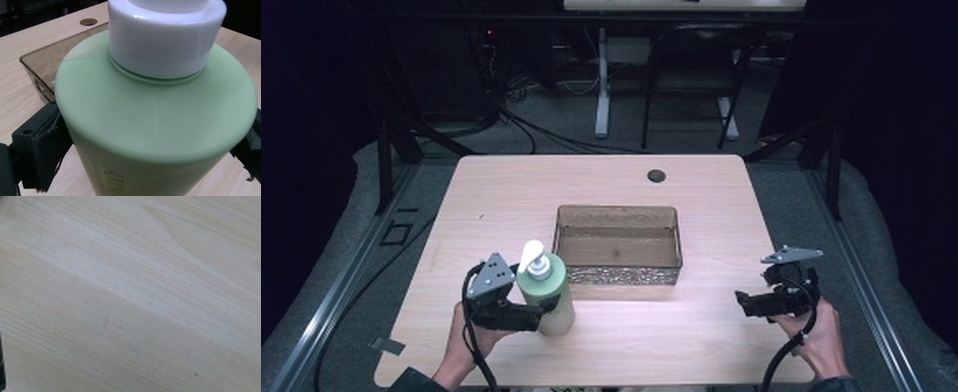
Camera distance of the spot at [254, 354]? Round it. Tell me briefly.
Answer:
The spot at [254, 354] sits 20 centimetres from the camera.
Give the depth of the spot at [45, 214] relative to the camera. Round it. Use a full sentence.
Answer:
The camera is separated from the spot at [45, 214] by 22 centimetres.
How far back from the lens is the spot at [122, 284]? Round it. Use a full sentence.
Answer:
Measured from the camera, the spot at [122, 284] is 21 centimetres away.
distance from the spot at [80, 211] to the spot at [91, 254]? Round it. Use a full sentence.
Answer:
In the real scene, the spot at [80, 211] and the spot at [91, 254] are separated by 3 centimetres, point to point.
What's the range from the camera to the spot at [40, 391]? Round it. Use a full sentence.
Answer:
The distance from the camera to the spot at [40, 391] is 18 centimetres.
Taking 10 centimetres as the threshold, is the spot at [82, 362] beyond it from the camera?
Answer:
yes
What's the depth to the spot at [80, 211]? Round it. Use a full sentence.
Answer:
Seen from the camera, the spot at [80, 211] lies at a depth of 22 centimetres.
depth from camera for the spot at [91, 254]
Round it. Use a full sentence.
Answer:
The estimated depth of the spot at [91, 254] from the camera is 21 centimetres.
